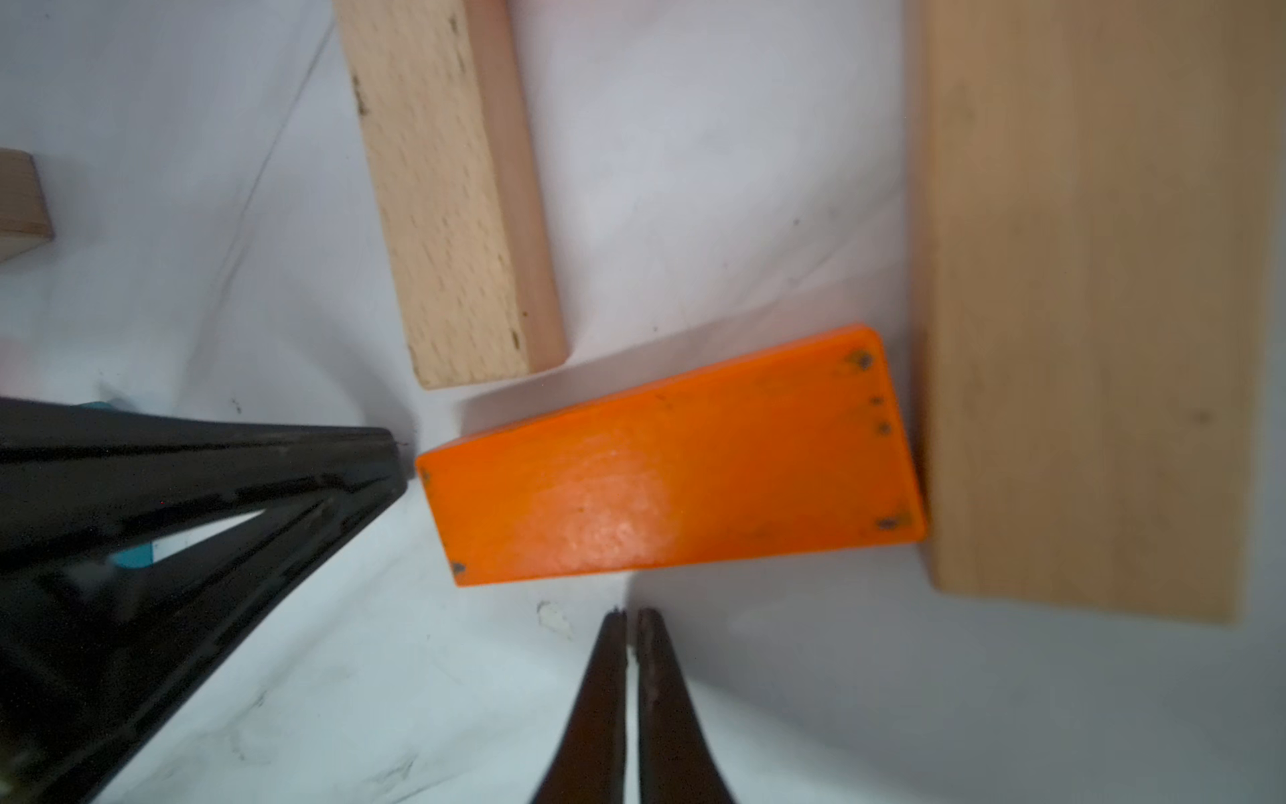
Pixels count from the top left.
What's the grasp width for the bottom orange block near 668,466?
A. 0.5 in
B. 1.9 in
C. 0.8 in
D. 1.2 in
D. 1.2 in
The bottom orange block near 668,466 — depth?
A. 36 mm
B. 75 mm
B. 75 mm
